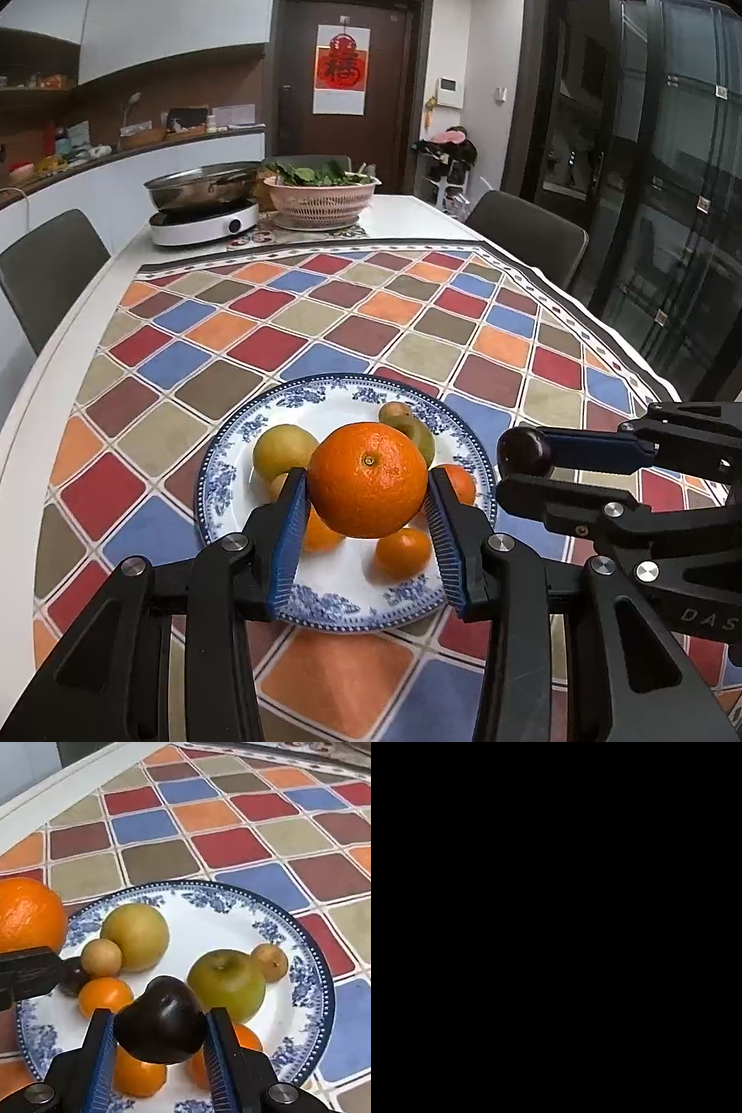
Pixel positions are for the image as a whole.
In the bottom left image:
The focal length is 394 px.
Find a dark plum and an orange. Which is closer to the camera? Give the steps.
Dark plum: pixel (162, 1028), depth ≈ 10.9 cm
Orange: pixel (17, 916), depth ≈ 13.6 cm
Depths: 10.9 < 13.6
Closer: dark plum
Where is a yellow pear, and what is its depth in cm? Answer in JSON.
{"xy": [135, 938], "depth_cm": 26.2}
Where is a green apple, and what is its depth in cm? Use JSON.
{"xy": [228, 985], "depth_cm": 22.0}
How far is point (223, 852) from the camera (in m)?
0.394
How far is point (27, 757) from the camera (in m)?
1.092
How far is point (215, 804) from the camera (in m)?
0.472
